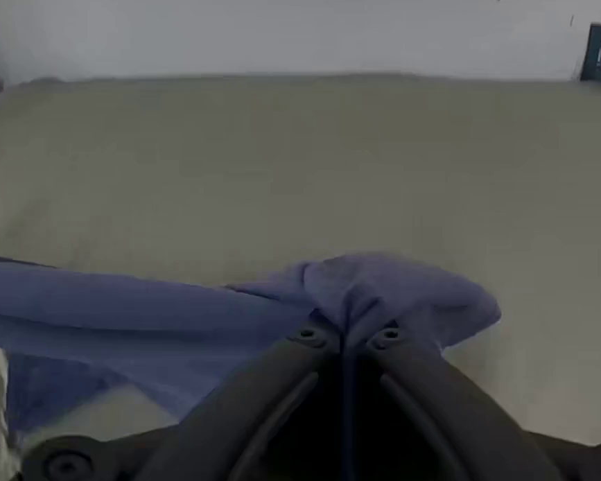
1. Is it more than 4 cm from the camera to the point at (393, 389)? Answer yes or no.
Yes.
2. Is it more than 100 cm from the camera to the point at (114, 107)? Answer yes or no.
No.
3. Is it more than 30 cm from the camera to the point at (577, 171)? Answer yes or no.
Yes.
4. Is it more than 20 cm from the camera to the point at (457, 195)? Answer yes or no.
Yes.
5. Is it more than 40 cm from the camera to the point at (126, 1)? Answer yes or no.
Yes.
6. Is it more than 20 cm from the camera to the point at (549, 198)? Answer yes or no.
Yes.
